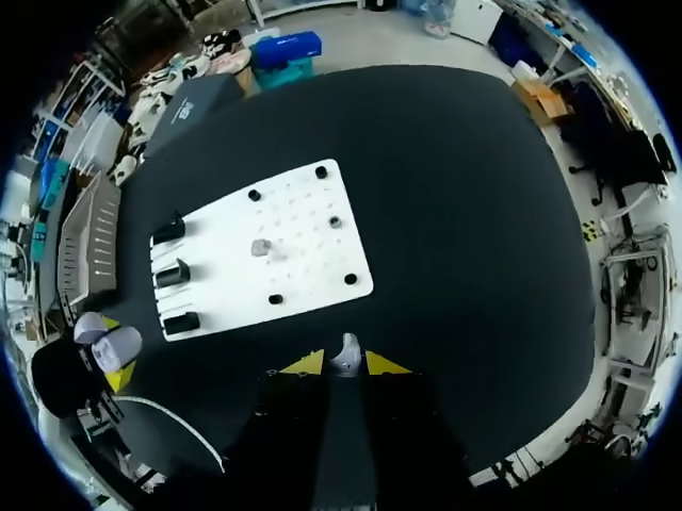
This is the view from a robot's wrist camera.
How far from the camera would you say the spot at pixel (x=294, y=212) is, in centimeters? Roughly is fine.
23
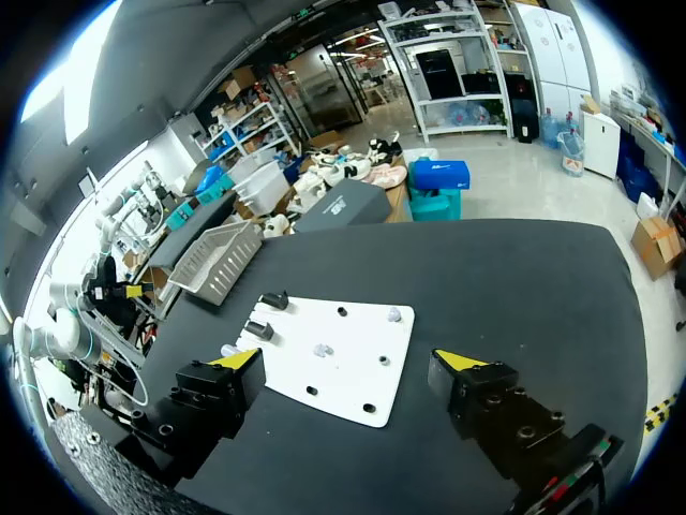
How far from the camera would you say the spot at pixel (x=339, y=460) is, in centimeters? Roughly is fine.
19
